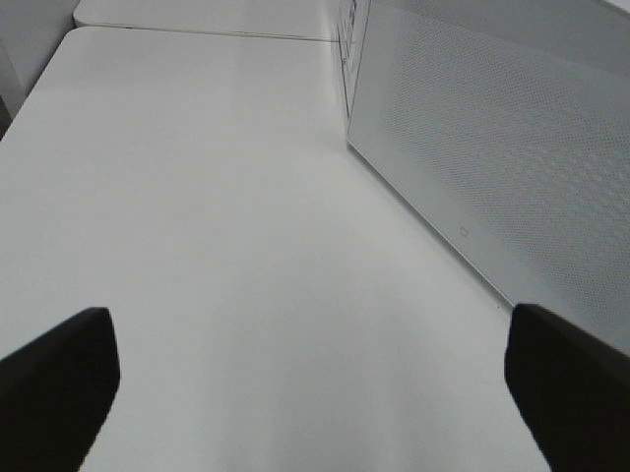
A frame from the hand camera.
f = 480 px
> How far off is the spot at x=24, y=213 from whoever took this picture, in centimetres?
44.3cm
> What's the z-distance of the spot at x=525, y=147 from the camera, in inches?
13.2in
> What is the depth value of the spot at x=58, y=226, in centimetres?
43.6cm
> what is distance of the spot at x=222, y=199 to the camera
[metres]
0.472m
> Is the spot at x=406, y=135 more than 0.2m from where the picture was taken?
yes
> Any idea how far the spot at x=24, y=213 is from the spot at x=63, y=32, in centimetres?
33.5cm
